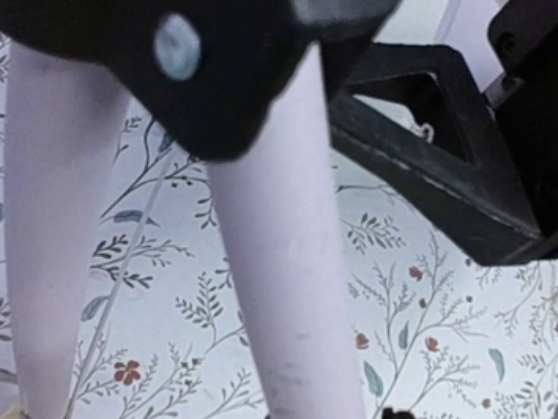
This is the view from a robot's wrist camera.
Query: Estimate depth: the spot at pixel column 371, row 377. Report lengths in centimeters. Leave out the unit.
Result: 31.3
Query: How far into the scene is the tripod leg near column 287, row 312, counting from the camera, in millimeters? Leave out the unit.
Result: 57
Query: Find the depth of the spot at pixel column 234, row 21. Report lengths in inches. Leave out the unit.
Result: 1.6
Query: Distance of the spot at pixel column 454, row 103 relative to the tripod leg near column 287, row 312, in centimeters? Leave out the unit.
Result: 10.0
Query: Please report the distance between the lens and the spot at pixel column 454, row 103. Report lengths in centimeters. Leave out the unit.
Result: 13.7
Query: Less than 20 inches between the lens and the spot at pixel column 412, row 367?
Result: yes
